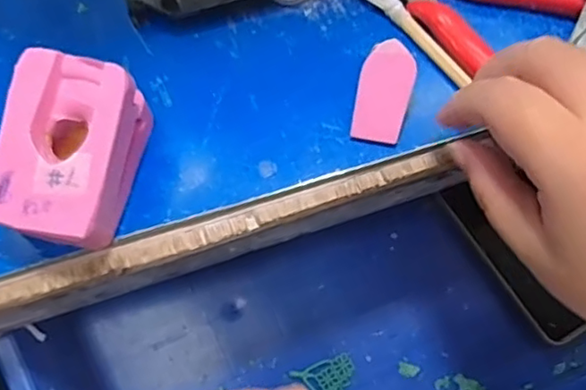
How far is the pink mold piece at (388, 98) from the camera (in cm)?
25.9
